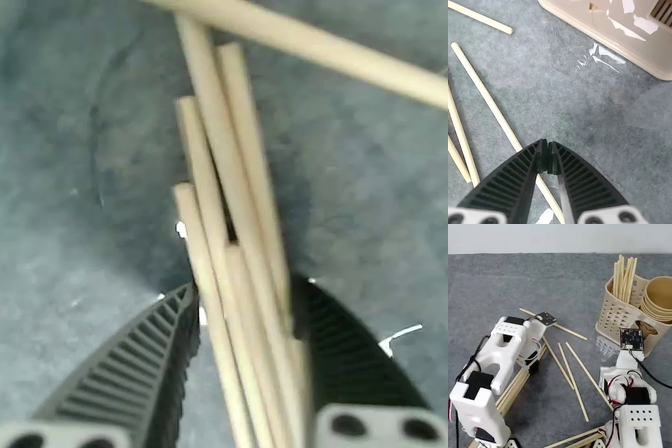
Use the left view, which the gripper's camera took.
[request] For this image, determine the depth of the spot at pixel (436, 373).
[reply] ~140 millimetres
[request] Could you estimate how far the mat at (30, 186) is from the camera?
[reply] ~99 millimetres
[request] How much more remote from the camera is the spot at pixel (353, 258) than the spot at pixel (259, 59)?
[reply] ~27 millimetres
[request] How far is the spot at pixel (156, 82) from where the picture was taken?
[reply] ~89 millimetres
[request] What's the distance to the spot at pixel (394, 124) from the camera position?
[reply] ~97 millimetres
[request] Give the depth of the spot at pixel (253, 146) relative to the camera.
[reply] ~95 millimetres
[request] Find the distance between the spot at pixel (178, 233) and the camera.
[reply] ~108 millimetres
